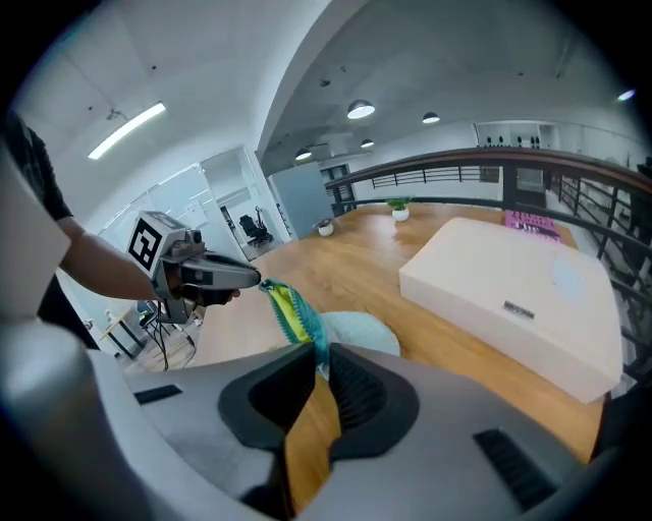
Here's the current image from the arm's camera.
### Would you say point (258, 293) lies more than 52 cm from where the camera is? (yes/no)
no

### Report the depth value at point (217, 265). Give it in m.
0.19 m

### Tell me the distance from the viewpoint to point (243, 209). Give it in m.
4.70 m

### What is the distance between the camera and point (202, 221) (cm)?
226 cm

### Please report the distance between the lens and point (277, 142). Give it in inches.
156 in

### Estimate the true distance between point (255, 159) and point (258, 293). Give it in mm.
3103 mm

